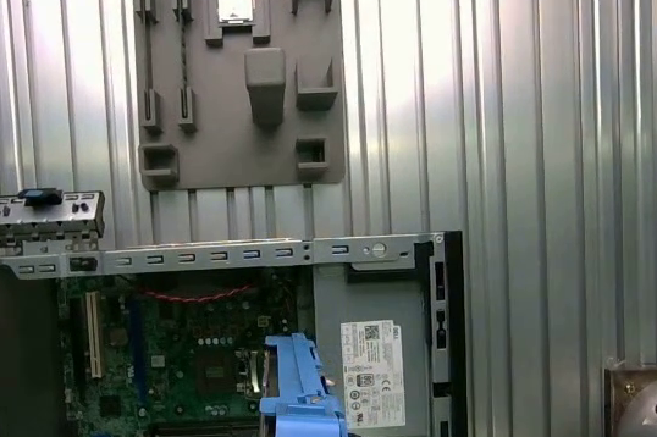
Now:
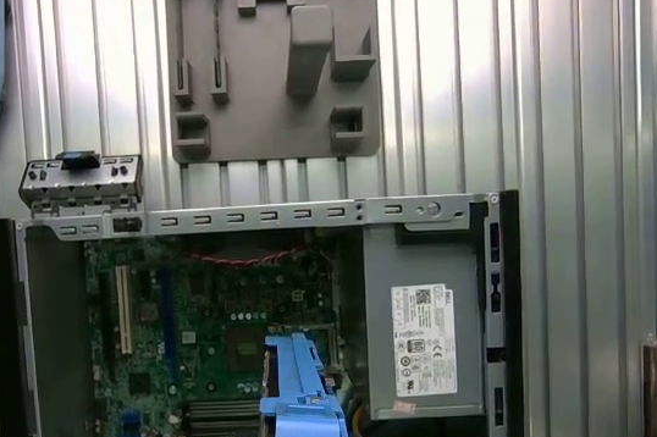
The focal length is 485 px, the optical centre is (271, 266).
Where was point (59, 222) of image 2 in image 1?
[17, 261]
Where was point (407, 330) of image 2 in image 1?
[356, 364]
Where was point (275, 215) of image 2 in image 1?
[225, 255]
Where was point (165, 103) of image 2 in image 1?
[135, 128]
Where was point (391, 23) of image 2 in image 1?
[356, 53]
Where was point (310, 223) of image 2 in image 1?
[259, 263]
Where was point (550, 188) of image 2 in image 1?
[512, 215]
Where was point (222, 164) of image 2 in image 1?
[191, 191]
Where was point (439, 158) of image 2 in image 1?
[404, 183]
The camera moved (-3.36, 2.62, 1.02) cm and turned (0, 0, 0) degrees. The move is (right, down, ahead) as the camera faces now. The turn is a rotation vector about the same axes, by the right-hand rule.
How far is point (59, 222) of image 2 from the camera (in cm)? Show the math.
Match in image 1: (17, 261)
Lens distortion: small
Without the rotation = (17, 261) rotated by (0, 0, 0) degrees = (17, 261)
Shift in x = 17 − 59 = -42 px
Pixels from centre = 17 − 271 = -254 px
Depth = (focal length × move right − pixels from centre × move ahead) ÷ shift = (485 × (-3.36) − (-254) × 1.02) ÷ (-42) = (-1629.6 − (-259.08)) ÷ (-42) = -1370.52 ÷ (-42) = 32.6 cm
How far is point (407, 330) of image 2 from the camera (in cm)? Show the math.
Match in image 1: (356, 364)
Lens distortion: small
Without the rotation = (356, 364) rotated by (0, 0, 0) degrees = (356, 364)
Shift in x = 356 − 407 = -51 px
Pixels from centre = 356 − 271 = 85 px
Depth = (focal length × move right − pixels from centre × move ahead) ÷ shift = (485 × (-3.36) − 85 × 1.02) ÷ (-51) = (-1629.6 − 86.7) ÷ (-51) = -1716.3 ÷ (-51) = 33.7 cm
